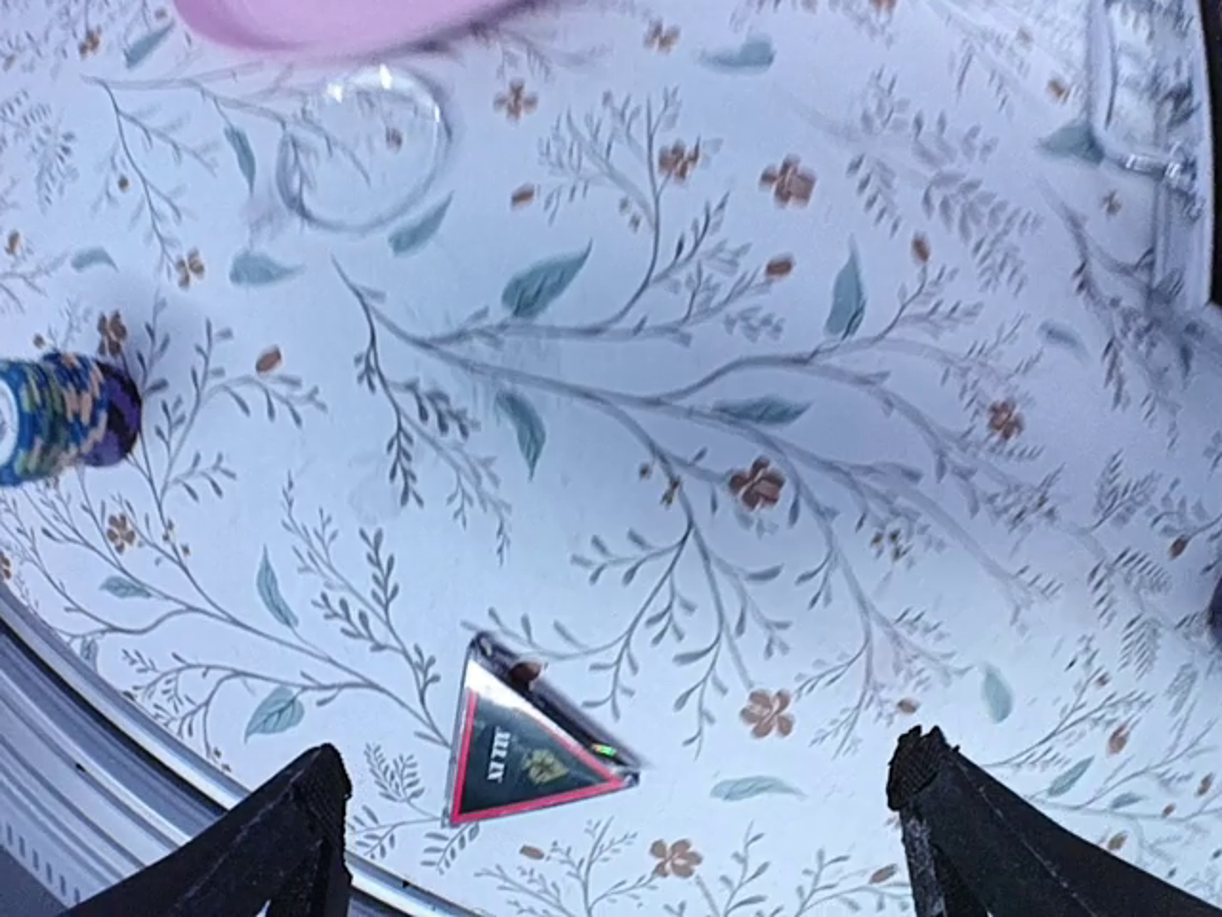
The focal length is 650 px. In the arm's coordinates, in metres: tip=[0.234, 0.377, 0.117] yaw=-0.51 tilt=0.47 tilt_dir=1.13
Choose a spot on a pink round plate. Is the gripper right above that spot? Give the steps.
Pink round plate: at (316, 27)
Spot straight below the gripper: (632, 637)
Gap right in the image ~ -0.111 m
Gap up in the image ~ 0.216 m
Image right, in the arm's axes = (cos(yaw), sin(yaw)) = (cos(-0.51), sin(-0.51)) = (0.873, -0.488)
Image up, in the arm's axes = (-sin(yaw), cos(yaw)) = (0.488, 0.873)
Move = gap right * image right + gap up * image up = -0.111 * (0.873, -0.488) + 0.216 * (0.488, 0.873) = (0.009, 0.243) m
New position = tip + move = (0.234, 0.377) + (0.009, 0.243) = (0.243, 0.620) m
Distance to move = sqrt(0.009**2 + 0.243**2) = 0.243 m
Lined up (within 0.02 m)? 0.243 >= 0.02, so no
